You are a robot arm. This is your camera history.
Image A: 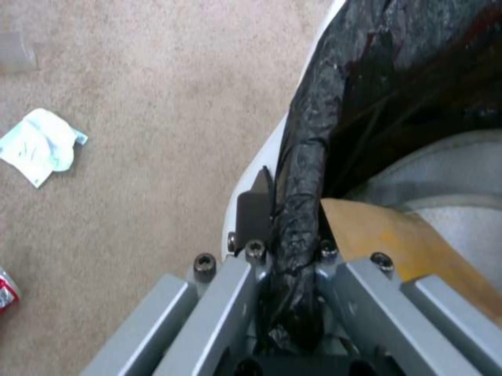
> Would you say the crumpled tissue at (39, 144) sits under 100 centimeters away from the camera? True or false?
True
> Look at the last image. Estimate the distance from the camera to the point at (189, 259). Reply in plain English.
The range from the camera to the point at (189, 259) is 43.8 centimeters.
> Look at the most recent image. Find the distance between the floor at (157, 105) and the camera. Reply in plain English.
Seen from the camera, the floor at (157, 105) lies at a depth of 53.6 centimeters.
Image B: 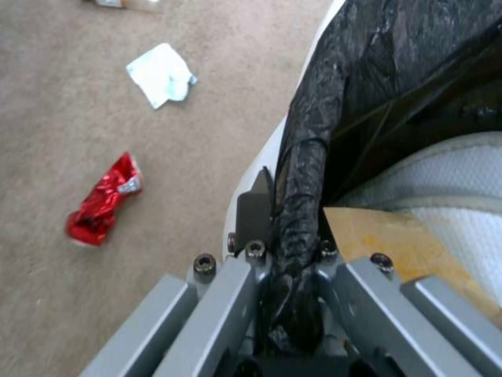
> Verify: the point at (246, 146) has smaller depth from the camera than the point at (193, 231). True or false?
False
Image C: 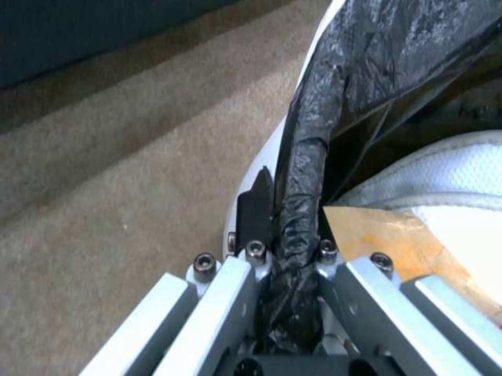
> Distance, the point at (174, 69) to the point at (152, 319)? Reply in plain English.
Between the point at (174, 69) and the point at (152, 319), the distance is 51.5 centimeters.
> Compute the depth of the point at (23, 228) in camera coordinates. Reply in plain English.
As far as I can tell, the point at (23, 228) is 36.7 centimeters from the camera.
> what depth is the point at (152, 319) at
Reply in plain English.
The range from the camera to the point at (152, 319) is 7.2 centimeters.
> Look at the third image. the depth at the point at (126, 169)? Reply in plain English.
In camera coordinates, the point at (126, 169) has a depth of 43.1 centimeters.
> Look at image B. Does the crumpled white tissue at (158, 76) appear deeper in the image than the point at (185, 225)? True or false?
True
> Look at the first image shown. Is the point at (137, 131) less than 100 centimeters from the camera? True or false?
True
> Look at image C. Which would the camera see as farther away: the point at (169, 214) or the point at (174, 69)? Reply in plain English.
Of the pair the point at (169, 214) and the point at (174, 69), the one farther out is the point at (174, 69).
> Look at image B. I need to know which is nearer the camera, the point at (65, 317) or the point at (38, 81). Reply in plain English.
Comparing the point at (65, 317) with the point at (38, 81), the nearer to the camera is the point at (65, 317).
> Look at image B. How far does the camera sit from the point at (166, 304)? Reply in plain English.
The point at (166, 304) appears at a camera distance of 7.5 centimeters.
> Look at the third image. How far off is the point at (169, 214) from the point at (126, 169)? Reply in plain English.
The point at (169, 214) lies at a distance from the point at (126, 169) of about 9.2 centimeters.
